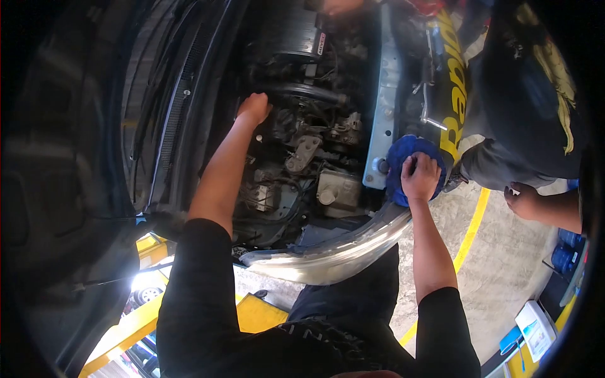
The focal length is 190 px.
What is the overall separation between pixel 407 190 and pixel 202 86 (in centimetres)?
59.7

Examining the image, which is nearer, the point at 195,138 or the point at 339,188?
the point at 195,138

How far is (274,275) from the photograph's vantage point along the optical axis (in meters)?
0.535

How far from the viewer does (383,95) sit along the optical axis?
44.1 cm

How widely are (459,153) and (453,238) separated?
604mm

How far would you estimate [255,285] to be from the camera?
176.6cm

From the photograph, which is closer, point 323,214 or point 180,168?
point 180,168

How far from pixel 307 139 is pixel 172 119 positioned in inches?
16.87

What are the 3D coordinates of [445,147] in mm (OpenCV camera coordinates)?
(396, -122, 399)

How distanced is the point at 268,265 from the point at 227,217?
282 millimetres

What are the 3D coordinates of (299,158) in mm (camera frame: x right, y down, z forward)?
(3, -113, 641)

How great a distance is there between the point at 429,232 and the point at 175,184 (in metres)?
0.650

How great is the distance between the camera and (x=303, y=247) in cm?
49.4

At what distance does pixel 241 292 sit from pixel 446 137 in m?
2.087

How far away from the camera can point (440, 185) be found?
41.2 centimetres

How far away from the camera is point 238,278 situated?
5.732ft

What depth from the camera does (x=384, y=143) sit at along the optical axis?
1.509ft

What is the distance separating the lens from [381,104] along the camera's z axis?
1.461 ft

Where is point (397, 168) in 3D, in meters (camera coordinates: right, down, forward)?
(0.256, -0.064, 0.454)

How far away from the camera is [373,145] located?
0.468 m
